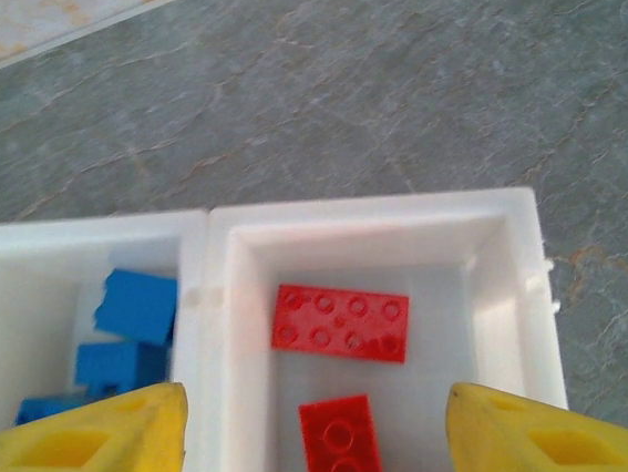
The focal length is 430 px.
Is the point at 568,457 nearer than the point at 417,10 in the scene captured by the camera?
Yes

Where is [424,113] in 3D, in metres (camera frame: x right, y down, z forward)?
(0.065, -0.072, 0.254)

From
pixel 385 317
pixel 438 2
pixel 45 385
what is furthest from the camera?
pixel 438 2

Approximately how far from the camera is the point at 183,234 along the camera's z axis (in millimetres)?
168

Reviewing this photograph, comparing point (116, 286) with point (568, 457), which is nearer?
point (568, 457)

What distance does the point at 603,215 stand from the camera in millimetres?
223

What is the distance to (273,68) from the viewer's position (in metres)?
0.280

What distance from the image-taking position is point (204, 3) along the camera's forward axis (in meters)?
0.305

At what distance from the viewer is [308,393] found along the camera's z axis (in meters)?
0.217

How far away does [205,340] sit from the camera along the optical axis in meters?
0.155

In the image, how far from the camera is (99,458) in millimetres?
61

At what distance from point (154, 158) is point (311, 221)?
0.157 metres

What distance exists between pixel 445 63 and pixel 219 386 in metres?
0.223

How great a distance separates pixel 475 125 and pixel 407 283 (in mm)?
101

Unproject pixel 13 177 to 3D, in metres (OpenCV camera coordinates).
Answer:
(-0.200, -0.039, 0.288)

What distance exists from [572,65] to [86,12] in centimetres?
33.9

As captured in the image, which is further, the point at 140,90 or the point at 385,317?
the point at 140,90

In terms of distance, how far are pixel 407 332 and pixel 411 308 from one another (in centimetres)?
2.3

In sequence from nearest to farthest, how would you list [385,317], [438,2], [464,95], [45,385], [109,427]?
[109,427] → [385,317] → [45,385] → [464,95] → [438,2]

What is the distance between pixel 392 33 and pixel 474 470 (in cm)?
26.0

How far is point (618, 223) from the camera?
220mm

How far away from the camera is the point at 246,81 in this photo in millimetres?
280

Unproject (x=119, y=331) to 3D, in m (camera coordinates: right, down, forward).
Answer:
(-0.094, 0.046, 0.208)
